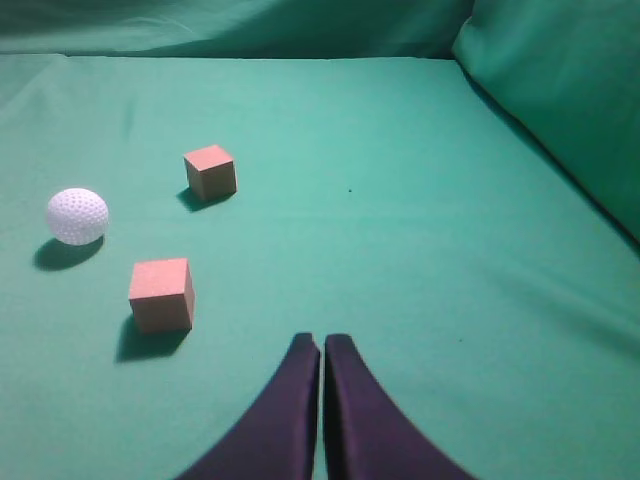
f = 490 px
[request] Need to know if the ball at (76, 214) is further from the camera than the wall at (560, 100).
[reply] no
[request] Can you tell me whether point (427, 65) or point (369, 120) is closer to the camera?
[reply] point (369, 120)
[request] Report the point-to-point distance between the ball at (76, 214) and the wall at (560, 100). Use cm. No need to be exact.
[reply] 39 cm
[request] Depth to point (270, 326), please. Use cm. No need to be exact.
[reply] 29 cm
[request] I need to know which of point (424, 120) and point (349, 278) is farther from the camera.
[reply] point (424, 120)
[request] distance point (424, 120) and point (349, 278)
Use cm. No need to be exact.
[reply] 25 cm
[request] For this image, determine the depth of point (247, 374). Use cm. No need to be exact.
[reply] 26 cm
